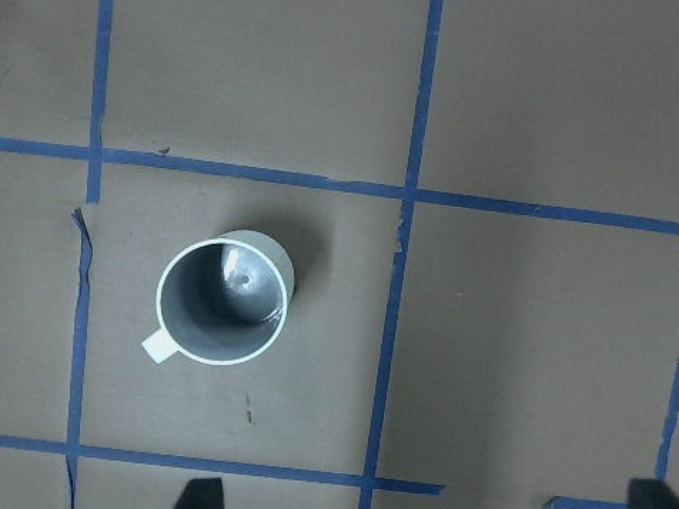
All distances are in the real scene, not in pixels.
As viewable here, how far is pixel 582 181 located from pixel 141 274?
0.349 metres

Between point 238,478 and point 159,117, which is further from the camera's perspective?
point 238,478

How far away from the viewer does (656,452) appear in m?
0.533

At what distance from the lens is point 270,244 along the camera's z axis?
19.33 inches

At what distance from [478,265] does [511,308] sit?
44 mm

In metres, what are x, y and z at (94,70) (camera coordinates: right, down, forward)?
(-0.181, -0.137, 0.501)

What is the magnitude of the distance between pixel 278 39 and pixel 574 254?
281 millimetres

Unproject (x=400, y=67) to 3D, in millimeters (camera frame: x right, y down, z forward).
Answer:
(46, -141, 497)

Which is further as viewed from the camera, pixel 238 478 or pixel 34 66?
pixel 238 478

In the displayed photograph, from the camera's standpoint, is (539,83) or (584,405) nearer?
(539,83)

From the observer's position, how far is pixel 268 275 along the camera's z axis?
52.0 cm

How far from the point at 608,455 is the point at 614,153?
24.6cm

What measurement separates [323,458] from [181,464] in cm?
11.4

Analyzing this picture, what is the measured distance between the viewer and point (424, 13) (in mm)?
492

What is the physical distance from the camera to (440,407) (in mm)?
531

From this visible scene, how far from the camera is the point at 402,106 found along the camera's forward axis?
501 mm

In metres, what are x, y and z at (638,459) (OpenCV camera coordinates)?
(0.246, 0.169, 0.534)

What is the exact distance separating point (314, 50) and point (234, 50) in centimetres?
5.9

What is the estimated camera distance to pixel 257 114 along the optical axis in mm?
503

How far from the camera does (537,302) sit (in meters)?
0.519

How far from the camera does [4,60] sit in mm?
501
